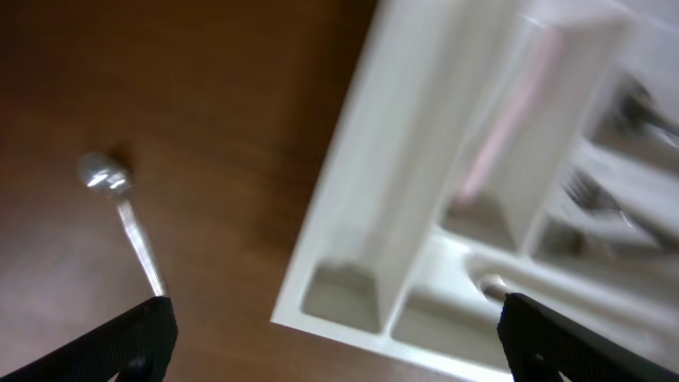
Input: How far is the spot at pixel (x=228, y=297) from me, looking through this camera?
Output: 32.2 centimetres.
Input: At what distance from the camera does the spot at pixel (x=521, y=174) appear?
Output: 30.3 centimetres.
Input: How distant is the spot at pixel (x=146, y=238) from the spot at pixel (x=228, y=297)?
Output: 9.1 centimetres.
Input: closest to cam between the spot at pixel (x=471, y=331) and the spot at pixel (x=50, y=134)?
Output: The spot at pixel (x=50, y=134).
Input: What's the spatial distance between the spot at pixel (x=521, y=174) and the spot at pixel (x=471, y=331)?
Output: 15.8 centimetres.
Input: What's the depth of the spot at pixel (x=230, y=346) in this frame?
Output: 33.1 centimetres.
